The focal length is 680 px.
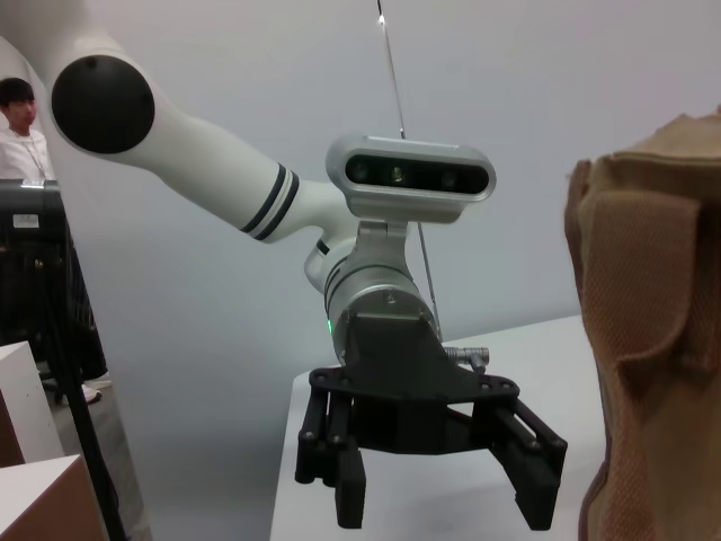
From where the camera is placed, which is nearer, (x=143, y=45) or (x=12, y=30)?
(x=12, y=30)

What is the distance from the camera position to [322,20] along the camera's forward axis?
0.786 m

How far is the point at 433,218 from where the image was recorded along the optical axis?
1.359ft

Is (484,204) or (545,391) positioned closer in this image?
(545,391)

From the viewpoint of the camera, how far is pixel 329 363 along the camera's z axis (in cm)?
84.0

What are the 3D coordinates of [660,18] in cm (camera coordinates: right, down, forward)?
(34.6, -29.9, 81.4)

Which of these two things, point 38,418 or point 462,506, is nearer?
point 462,506

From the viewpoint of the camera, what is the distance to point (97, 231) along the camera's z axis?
2.604 feet

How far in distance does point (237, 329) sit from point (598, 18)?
0.564 m

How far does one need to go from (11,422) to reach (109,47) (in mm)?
2264

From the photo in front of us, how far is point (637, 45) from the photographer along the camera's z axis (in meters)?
0.816

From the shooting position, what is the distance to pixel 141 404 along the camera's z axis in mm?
826

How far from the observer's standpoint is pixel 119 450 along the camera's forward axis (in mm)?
2615

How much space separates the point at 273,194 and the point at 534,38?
47.0 cm

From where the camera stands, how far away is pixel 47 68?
0.443 meters

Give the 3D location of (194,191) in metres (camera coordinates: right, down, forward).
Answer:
(-0.121, -0.056, 0.476)

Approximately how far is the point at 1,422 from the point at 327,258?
7.239 ft
